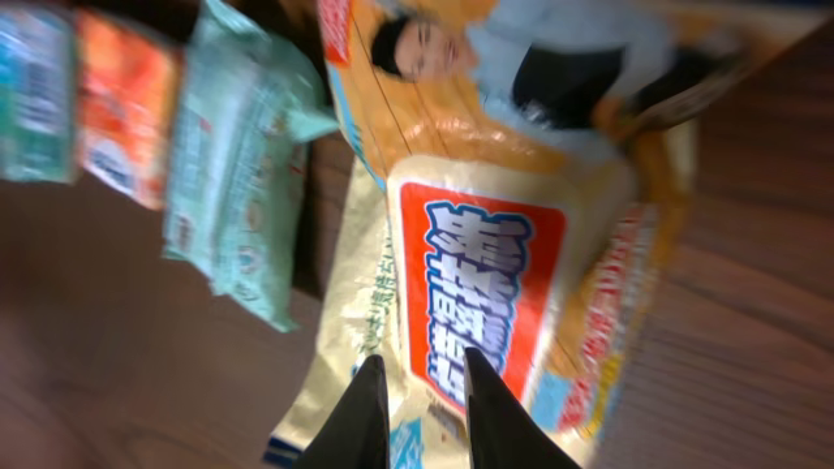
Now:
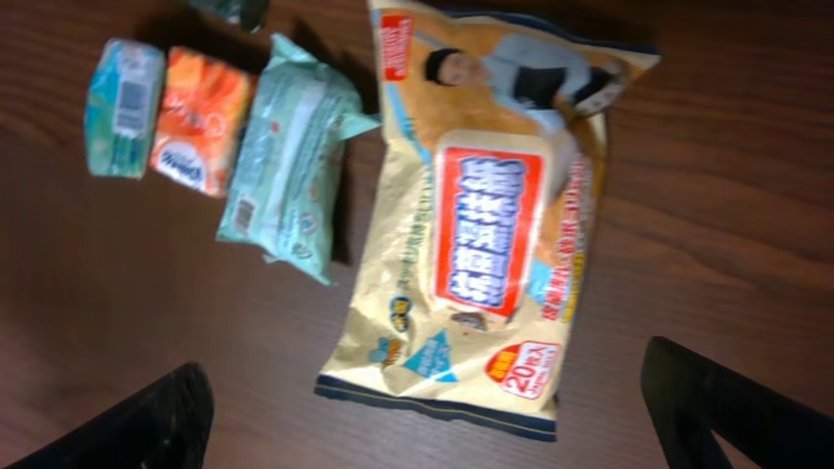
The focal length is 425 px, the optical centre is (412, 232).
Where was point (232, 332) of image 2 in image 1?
[200, 355]
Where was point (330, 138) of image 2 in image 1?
[273, 144]
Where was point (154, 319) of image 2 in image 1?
[126, 328]
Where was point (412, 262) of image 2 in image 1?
[380, 323]
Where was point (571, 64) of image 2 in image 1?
[637, 39]
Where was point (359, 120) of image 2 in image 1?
[308, 118]
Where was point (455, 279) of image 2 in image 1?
[434, 363]
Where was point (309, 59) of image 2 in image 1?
[250, 26]
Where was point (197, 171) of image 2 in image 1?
[128, 177]
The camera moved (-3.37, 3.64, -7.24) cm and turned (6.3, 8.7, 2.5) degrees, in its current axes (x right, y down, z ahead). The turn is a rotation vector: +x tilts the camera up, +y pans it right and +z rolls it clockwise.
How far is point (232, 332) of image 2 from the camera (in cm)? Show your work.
Same point in image 1: (200, 355)
Lens distortion: small
With the camera's turn undone = (200, 355) rotated by (-6.3, -8.7, -2.5) degrees = (108, 435)
Shift in x = 108 - 232 = -124 px
Pixels from centre = 108 - 412 = -304 px
Depth = (focal length * move right - pixels from centre * move ahead) / shift = (425 * (-3.37) - (-304) * (-7.24)) / (-124) = (-1432.25 - 2200.96) / (-124) = -3633.21 / (-124) = 29.3 cm
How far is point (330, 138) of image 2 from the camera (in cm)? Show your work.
Same point in image 1: (273, 144)
Lens distortion: small
With the camera's turn undone = (273, 144) rotated by (-6.3, -8.7, -2.5) degrees = (197, 196)
Shift in x = 197 - 330 = -133 px
Pixels from centre = 197 - 412 = -215 px
Depth = (focal length * move right - pixels from centre * move ahead) / shift = (425 * (-3.37) - (-215) * (-7.24)) / (-133) = (-1432.25 - 1556.6) / (-133) = -2988.85 / (-133) = 22.5 cm
